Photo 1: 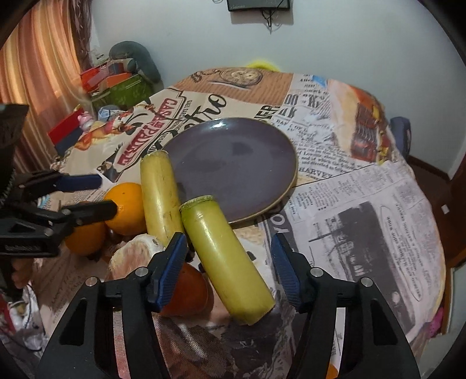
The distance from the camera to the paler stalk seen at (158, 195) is 6 inches.
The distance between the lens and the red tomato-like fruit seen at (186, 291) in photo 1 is 4 inches.
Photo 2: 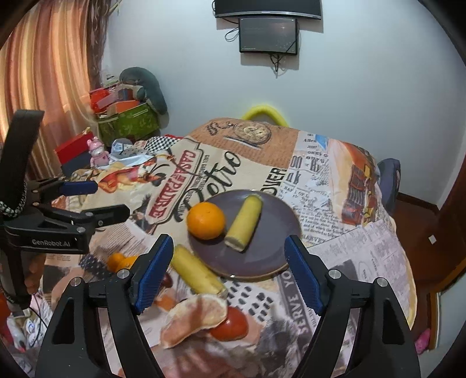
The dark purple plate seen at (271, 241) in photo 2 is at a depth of 11 inches.
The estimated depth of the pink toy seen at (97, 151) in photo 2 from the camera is 30 inches.
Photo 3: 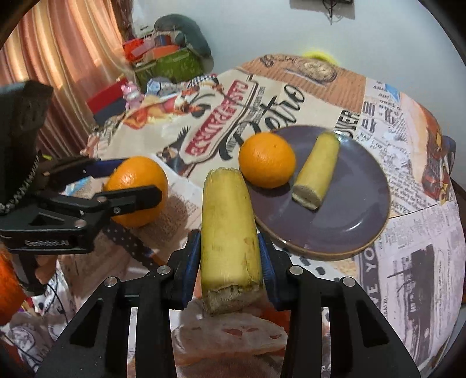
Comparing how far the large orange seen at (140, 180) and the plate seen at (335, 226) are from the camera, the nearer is the large orange.
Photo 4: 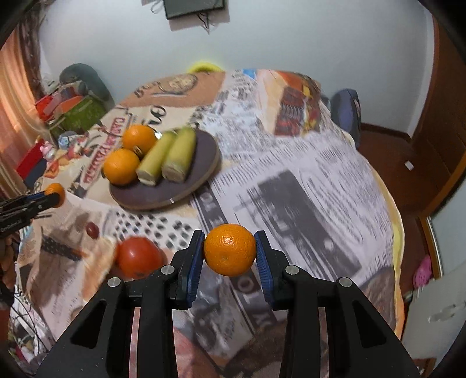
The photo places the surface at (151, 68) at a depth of 42 inches.
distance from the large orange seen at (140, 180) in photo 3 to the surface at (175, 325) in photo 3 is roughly 5 inches
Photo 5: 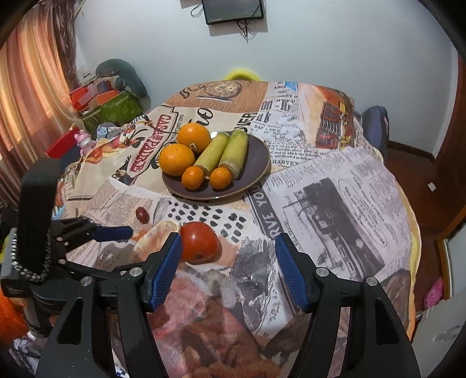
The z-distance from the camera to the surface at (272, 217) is 10 inches.
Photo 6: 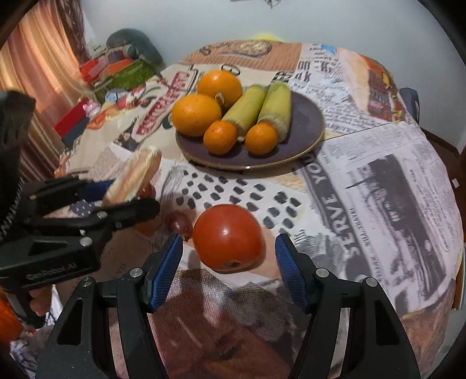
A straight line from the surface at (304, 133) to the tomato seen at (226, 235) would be 6 inches long.
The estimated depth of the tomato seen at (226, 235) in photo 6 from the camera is 4 inches.
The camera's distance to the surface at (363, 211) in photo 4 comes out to 8 inches.
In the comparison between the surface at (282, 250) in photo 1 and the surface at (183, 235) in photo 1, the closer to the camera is the surface at (282, 250) in photo 1.
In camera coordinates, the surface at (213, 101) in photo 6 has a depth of 8 inches.
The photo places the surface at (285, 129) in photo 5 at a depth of 16 inches.
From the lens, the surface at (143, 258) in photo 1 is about 4 inches away.
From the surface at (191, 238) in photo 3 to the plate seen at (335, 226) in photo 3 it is 6 inches.
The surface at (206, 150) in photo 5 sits 12 inches from the camera.
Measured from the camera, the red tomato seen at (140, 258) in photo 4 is 6 inches away.
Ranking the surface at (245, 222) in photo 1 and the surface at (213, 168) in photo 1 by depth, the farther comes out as the surface at (213, 168) in photo 1.
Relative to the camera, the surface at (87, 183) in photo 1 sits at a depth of 6 inches.
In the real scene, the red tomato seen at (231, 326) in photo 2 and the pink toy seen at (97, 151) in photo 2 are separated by 40 inches, point to point.
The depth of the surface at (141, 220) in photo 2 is 13 inches.
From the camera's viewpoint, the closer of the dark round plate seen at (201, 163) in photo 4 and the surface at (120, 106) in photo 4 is the dark round plate seen at (201, 163) in photo 4.
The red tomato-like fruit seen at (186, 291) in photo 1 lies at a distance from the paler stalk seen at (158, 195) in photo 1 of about 3 inches.
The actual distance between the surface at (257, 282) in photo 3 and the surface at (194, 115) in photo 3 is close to 12 inches.
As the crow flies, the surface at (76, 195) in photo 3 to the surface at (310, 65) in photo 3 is 27 inches.
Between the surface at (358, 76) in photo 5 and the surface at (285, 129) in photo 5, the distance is 47 inches.
